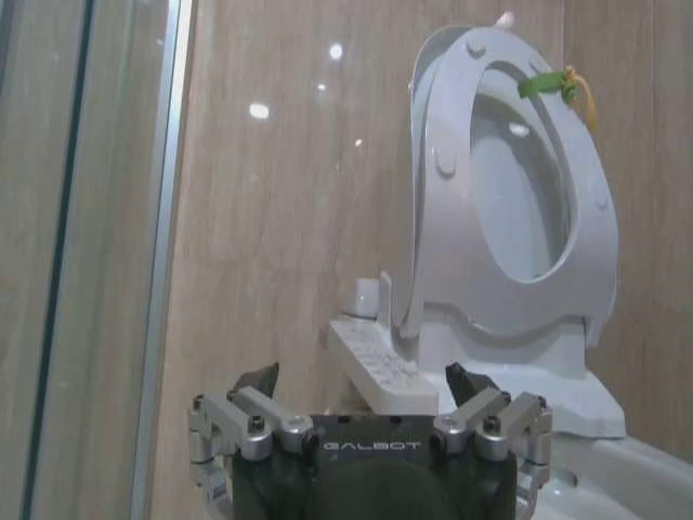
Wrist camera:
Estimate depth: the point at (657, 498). 0.460 m.
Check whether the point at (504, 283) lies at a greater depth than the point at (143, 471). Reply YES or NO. NO.
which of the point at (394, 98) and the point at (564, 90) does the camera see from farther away The point at (394, 98).
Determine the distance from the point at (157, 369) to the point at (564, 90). 0.919 m.
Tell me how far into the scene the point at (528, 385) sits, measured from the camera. 0.583 m.
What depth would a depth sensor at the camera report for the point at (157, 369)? 0.750 m.
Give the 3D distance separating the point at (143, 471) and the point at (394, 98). 0.892 m.
